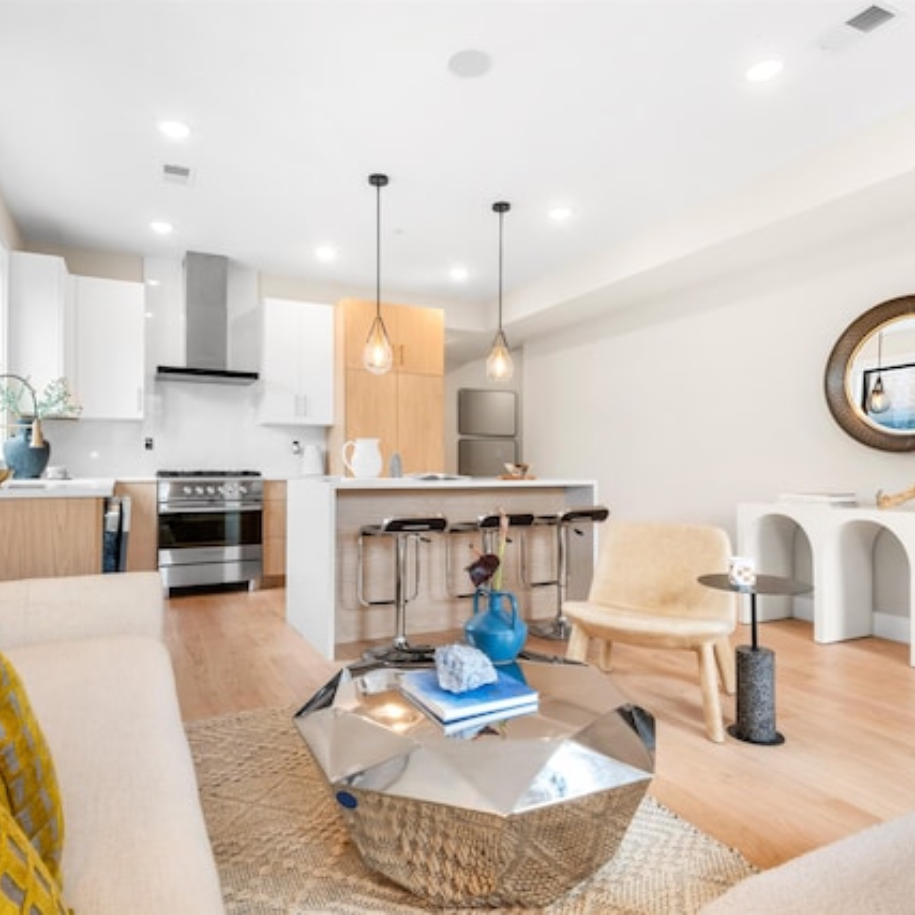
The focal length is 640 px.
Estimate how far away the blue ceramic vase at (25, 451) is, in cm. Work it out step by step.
Opposite edges: (32, 421), (32, 479)
Physical size ≈ 24.2 cm
Size in the image = 479 - 421 = 58 px
Distance from the camera = focal length * physical size / size in the image = 640 * 24.2 / 58 = 267.0 cm
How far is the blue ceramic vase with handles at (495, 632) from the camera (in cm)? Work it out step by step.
Opposite edges: (498, 589), (498, 667)
Physical size ≈ 21.8 cm
Size in the image = 667 - 589 = 78 px
Distance from the camera = focal length * physical size / size in the image = 640 * 21.8 / 78 = 178.9 cm
